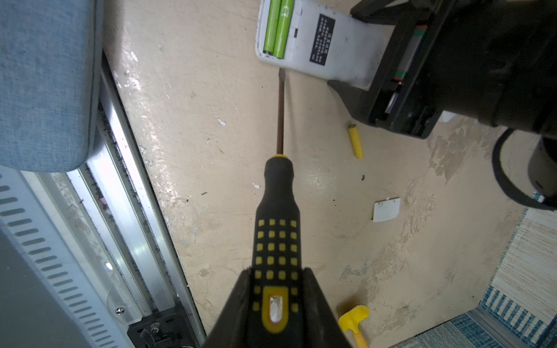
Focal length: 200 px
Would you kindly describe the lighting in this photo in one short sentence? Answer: The lighting is somewhat dim, with a soft glare on the floor.
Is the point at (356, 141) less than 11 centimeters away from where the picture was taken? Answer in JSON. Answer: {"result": false}
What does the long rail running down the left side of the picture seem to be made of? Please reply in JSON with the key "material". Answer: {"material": "metal"}
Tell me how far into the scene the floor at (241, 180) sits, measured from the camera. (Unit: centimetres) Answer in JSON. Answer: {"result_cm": 23.3}
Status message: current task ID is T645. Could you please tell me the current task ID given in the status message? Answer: T645
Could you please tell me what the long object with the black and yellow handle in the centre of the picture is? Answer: A screwdriver
